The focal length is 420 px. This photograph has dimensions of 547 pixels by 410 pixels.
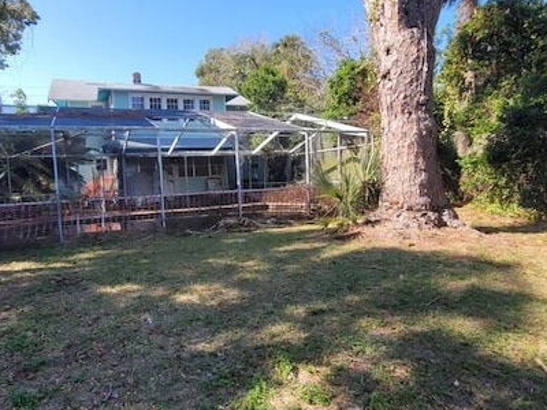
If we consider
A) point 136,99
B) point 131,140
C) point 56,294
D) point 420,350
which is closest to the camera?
point 420,350

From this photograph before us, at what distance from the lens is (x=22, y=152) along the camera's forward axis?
12.8 m

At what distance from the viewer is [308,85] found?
26244mm

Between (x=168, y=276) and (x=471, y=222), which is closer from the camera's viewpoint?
(x=168, y=276)

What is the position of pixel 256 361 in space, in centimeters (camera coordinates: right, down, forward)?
(-13, 110, 296)

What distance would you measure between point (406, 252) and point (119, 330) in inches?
155

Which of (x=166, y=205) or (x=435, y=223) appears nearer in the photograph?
(x=435, y=223)

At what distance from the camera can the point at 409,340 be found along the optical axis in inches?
129

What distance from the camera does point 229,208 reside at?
997cm

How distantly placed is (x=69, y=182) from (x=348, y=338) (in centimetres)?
1223

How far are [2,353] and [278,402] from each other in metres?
2.19

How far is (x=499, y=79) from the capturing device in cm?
1010

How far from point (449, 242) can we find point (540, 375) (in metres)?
3.57

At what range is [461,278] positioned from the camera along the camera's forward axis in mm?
4778

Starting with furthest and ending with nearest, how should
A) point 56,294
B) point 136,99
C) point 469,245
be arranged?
point 136,99
point 469,245
point 56,294

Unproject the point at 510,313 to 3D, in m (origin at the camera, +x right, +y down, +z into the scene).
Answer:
(2.03, 0.94, 3.85)

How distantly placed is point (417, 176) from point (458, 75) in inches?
211

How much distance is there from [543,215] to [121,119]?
31.5 ft

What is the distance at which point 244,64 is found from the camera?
3165 centimetres

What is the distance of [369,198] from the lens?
8.86 metres

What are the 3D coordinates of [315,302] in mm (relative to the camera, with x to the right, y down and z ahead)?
(386, 934, 4079)

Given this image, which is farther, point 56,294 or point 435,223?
point 435,223

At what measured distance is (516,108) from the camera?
27.0 feet
